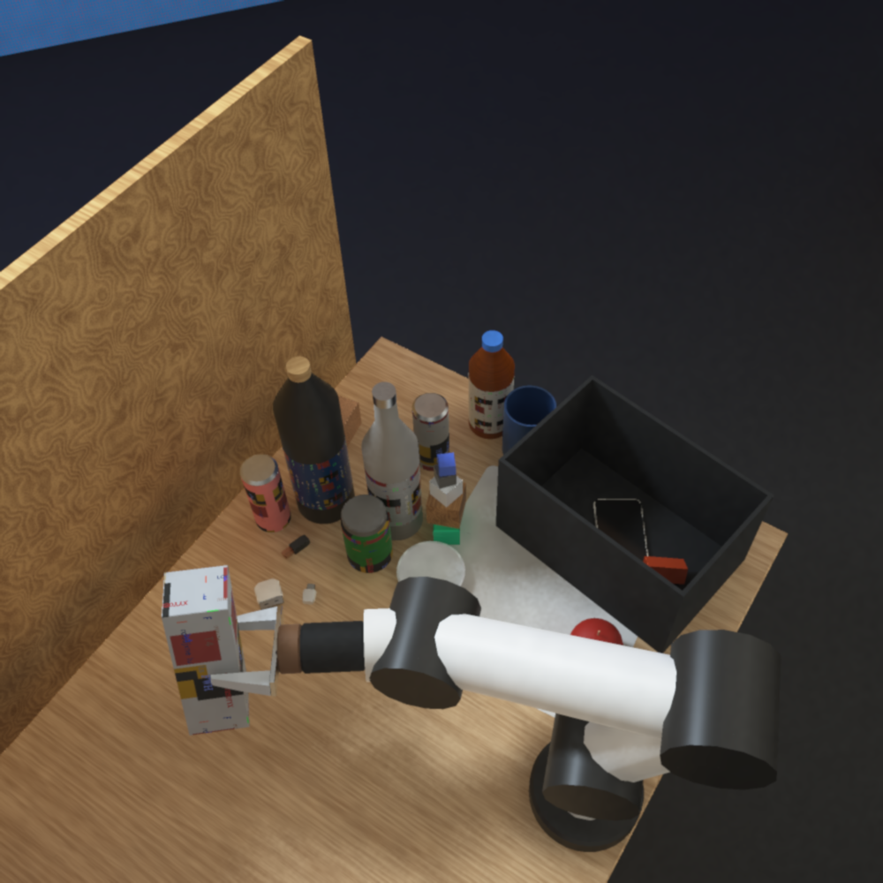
> What distance separates the can near [266, 493] from the camera? Use a full sentence.
The distance between the lens and the can near [266, 493] is 1.39 metres.
> Next, the distance between the can near [266, 493] and the cube near [446, 464]. Use a full sentence.
Measured in 3D, the distance from the can near [266, 493] to the cube near [446, 464] is 0.26 metres.
> What is the true 3D distance from the bottle near [393, 464] to the plug near [309, 594]? Use a full sentence.
The actual distance between the bottle near [393, 464] and the plug near [309, 594] is close to 0.24 metres.
> In three-dimensional space, how far apart are the spot at [545, 474] and the spot at [789, 722]? Use a full sentence.
The direct distance between the spot at [545, 474] and the spot at [789, 722] works out to 0.90 metres.
> please estimate depth for the plug near [309, 594]
Use a full sentence.
The estimated depth of the plug near [309, 594] from the camera is 1.40 metres.
> Compute the norm of the vector from the spot at [206, 498] to the spot at [830, 197]. Use a full sentence.
The estimated distance from the spot at [830, 197] to the spot at [206, 498] is 2.17 metres.
> Distance of the spot at [588, 422] relative to the spot at [198, 486]? Use a full sentence.
Measured point to point, the spot at [198, 486] and the spot at [588, 422] are 0.61 metres apart.
> Order the bottle near [393, 464] and the spot at [206, 498] by distance to the camera: which is closest? Use a full sentence.
Between the spot at [206, 498] and the bottle near [393, 464], the nearer to the camera turns out to be the bottle near [393, 464].
